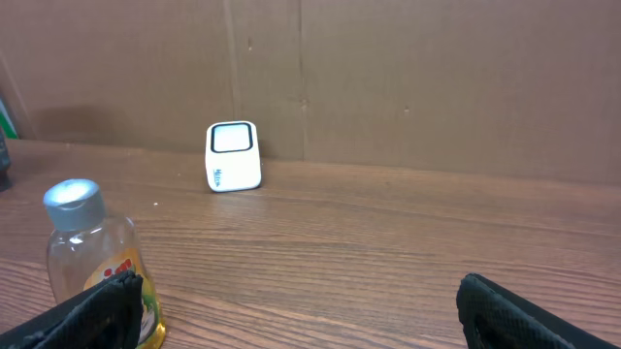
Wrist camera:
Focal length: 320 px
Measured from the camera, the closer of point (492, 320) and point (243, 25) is point (492, 320).
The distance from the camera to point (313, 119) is 24.3 in.
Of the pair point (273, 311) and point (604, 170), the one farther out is point (604, 170).
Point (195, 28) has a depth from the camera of 23.7 in.
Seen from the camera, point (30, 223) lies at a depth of 18.1 in.
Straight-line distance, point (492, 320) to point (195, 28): 26.2 in.
